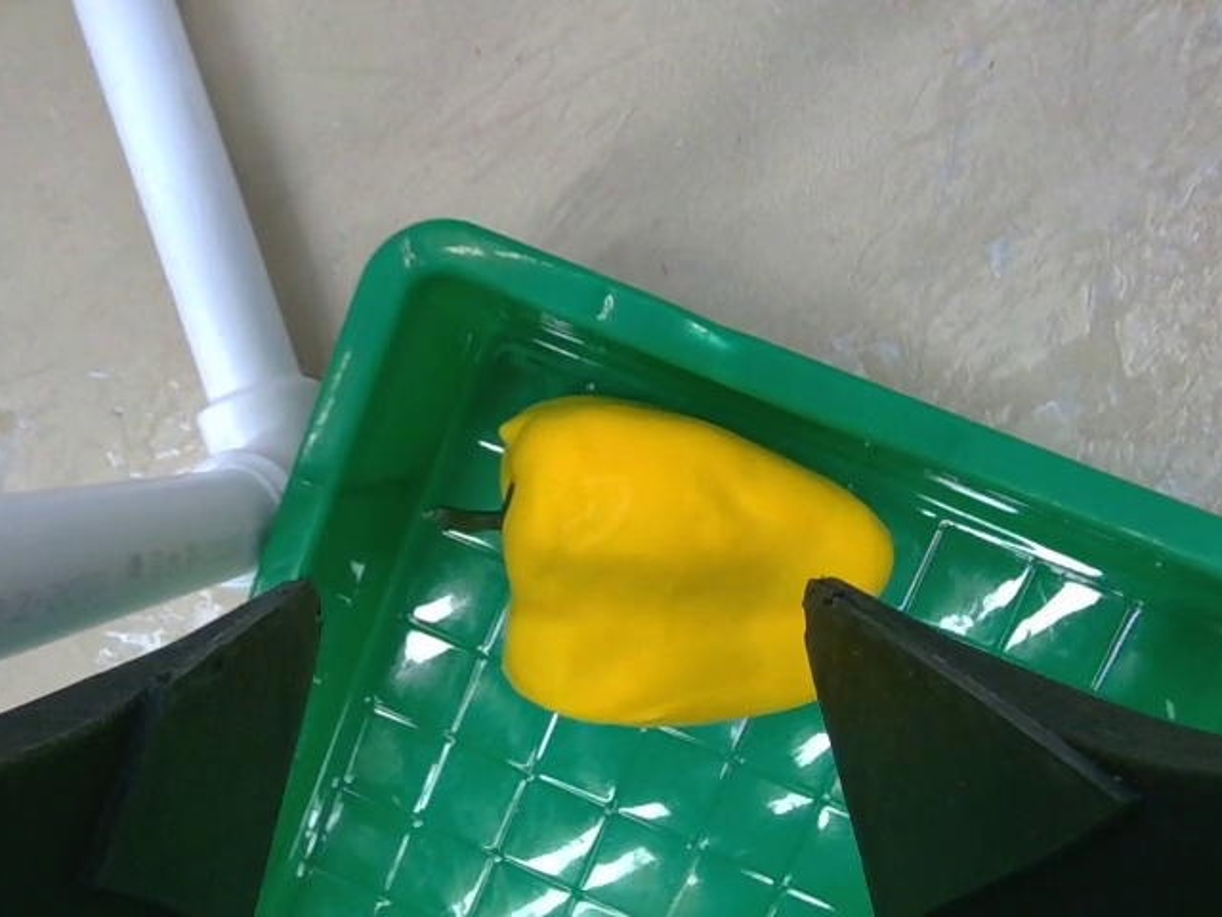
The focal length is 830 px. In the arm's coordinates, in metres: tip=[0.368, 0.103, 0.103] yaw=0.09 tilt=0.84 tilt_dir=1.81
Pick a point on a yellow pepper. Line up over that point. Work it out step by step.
Yellow pepper: at (674, 558)
Spot straight below the gripper: (575, 604)
Error right in the picture ≈ 0.020 m
Error up in the picture ≈ 0.009 m
Picture right, in the arm's axes = (cos(yaw), sin(yaw)) = (cos(0.09), sin(0.09)) = (0.996, 0.090)
Picture up, in the arm's axes = (-sin(yaw), cos(yaw)) = (-0.090, 0.996)
Move = error right · picture right + error up · picture up = 0.020 · (0.996, 0.090) + 0.009 · (-0.090, 0.996) = (0.019, 0.011) m
Goal = tip + move = (0.368, 0.103) + (0.019, 0.011) = (0.387, 0.114) m
Distance to move = √(0.019² + 0.011²) = 0.022 m
Lined up before the move (within 0.02 m)? 0.022 ≥ 0.02, so no
